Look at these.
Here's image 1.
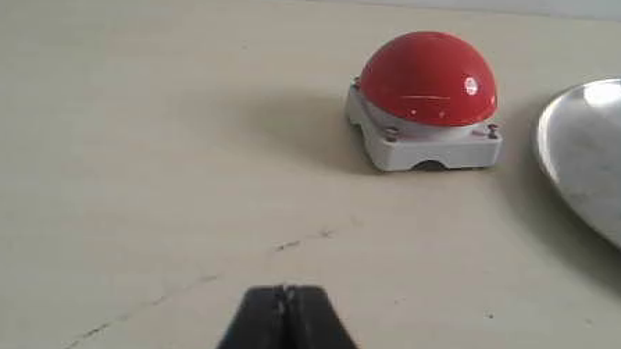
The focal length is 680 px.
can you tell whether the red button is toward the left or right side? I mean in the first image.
right

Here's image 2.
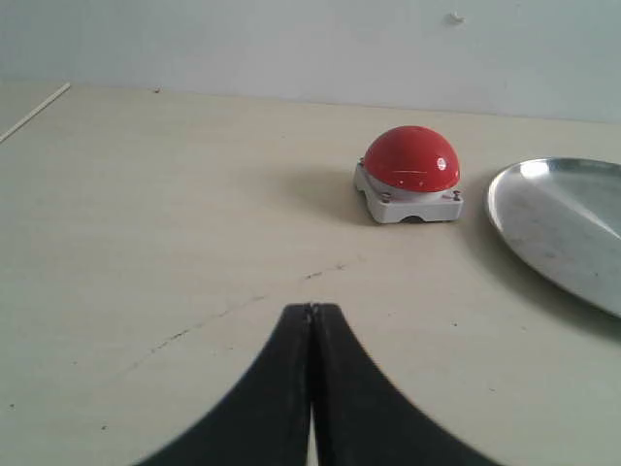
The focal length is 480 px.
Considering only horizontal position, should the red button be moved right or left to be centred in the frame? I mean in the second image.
left

